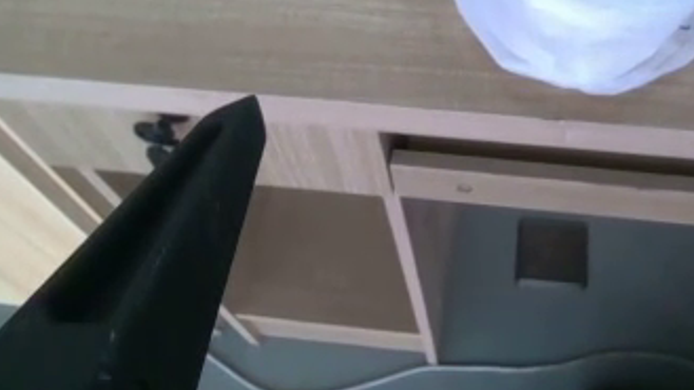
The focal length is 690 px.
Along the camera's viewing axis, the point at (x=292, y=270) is 102.9 centimeters out.
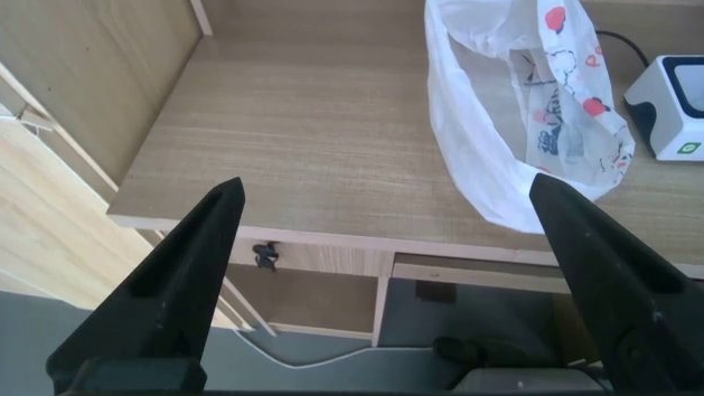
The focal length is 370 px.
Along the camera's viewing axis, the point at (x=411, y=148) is 44.8 centimeters out.
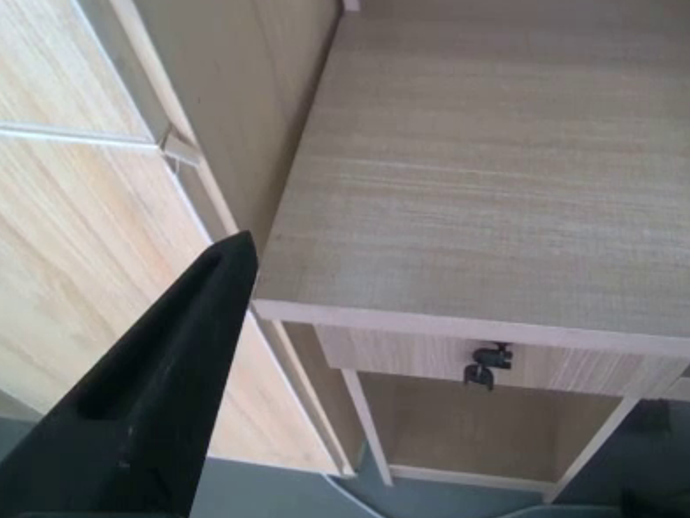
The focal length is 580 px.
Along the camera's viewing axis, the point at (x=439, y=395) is 95.1 centimeters out.
